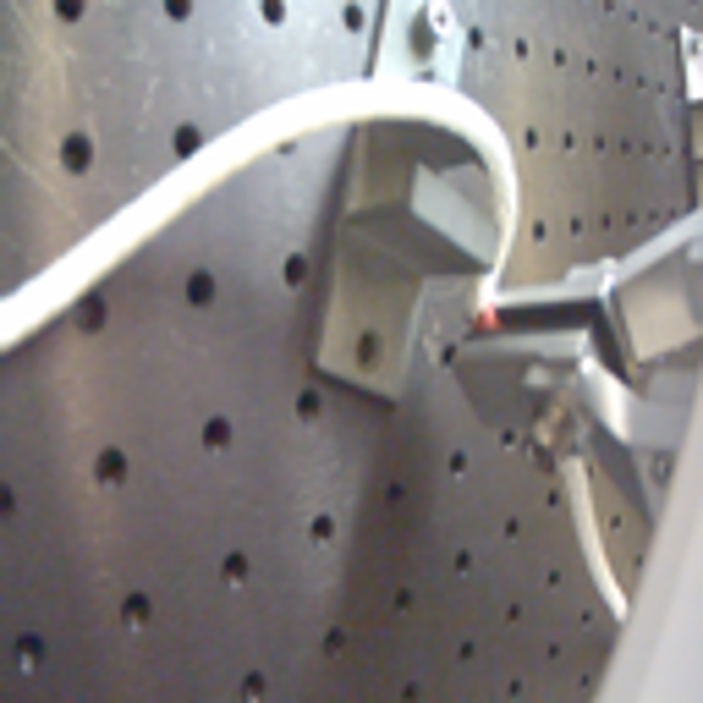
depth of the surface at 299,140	0.138 m
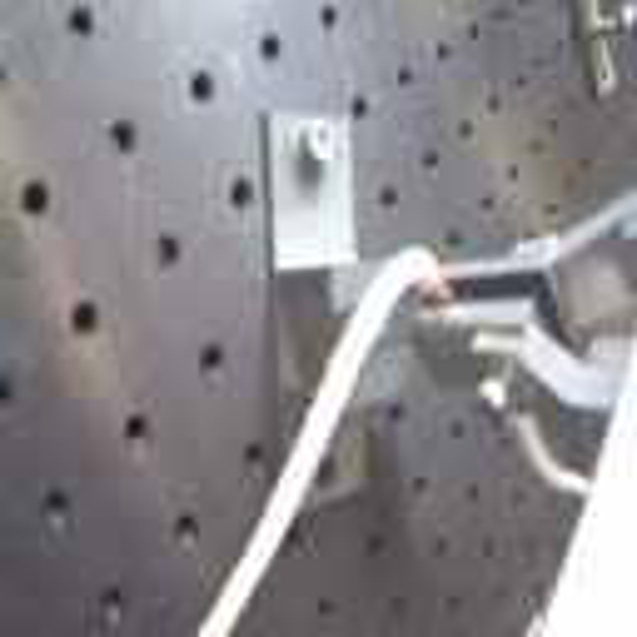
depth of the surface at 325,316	0.132 m
